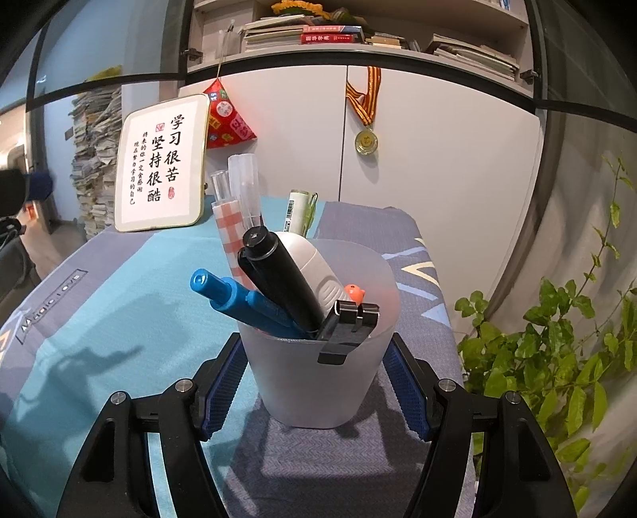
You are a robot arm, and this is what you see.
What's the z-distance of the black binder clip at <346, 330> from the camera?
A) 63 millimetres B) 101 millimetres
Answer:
A
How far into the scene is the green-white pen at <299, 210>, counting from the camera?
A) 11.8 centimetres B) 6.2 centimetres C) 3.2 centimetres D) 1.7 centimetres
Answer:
A
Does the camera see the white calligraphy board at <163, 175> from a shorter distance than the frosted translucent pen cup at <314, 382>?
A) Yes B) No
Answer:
B
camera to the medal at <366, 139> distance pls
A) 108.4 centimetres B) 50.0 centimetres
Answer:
B
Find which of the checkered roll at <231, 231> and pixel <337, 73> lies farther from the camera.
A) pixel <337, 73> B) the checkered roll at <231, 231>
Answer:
A
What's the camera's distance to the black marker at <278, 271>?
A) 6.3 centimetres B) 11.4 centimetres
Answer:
A
